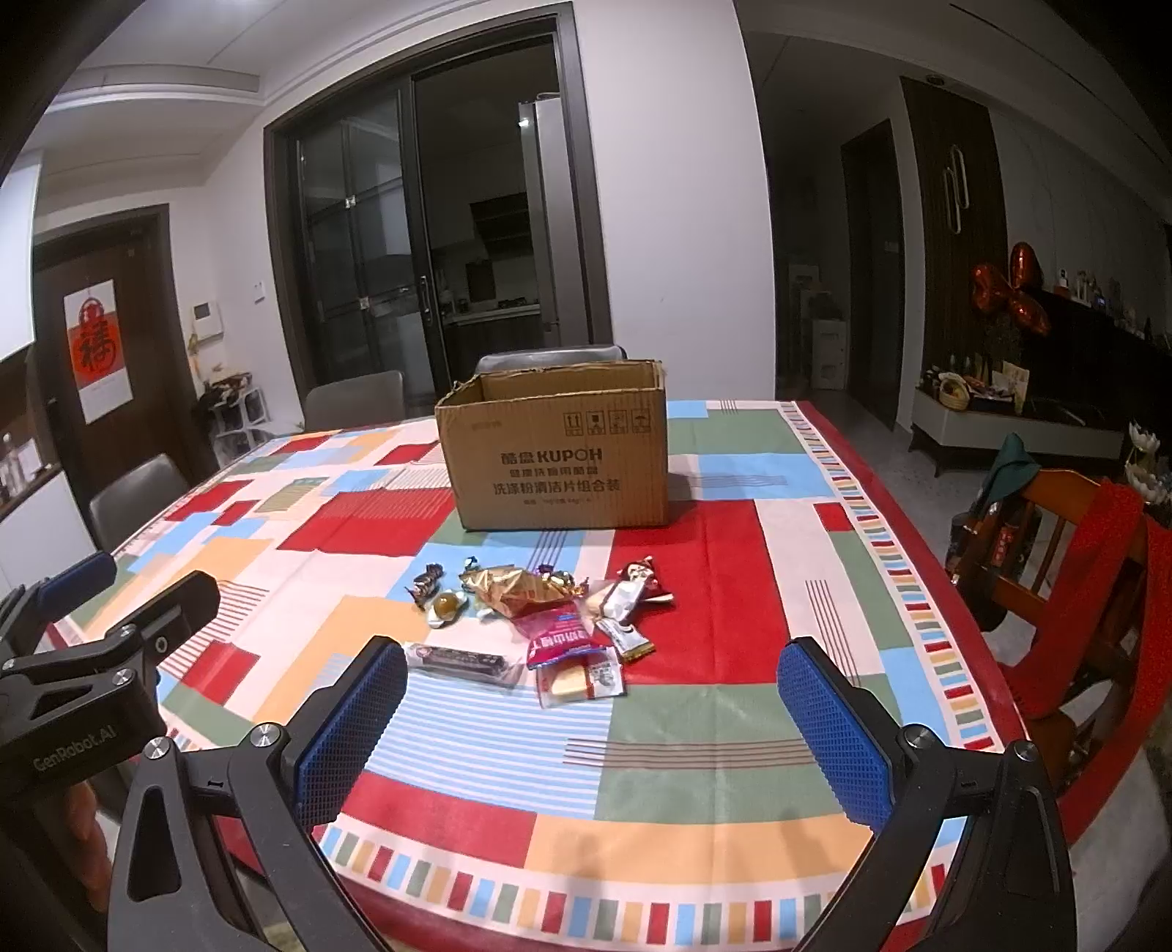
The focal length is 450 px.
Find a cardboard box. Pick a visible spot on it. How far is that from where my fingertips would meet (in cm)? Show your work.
Where the fingertips would meet: at (596, 629), depth: about 12.9 cm
Cardboard box: at (547, 447), depth: about 44.4 cm
Ahead = object depth - fingertip depth = 44.4 - 12.9 = 31.5 cm
Right of the fingertips: about -4.5 cm
Down from the fingertips: about -9.3 cm
Straight-line distance = sqrt(ahead^2 + right^2 + down^2) = sqrt(31.5^2 + (-4.5)^2 + (-9.3)^2) = 33.2 cm
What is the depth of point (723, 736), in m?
0.26
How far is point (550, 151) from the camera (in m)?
1.36
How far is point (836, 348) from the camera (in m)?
3.14
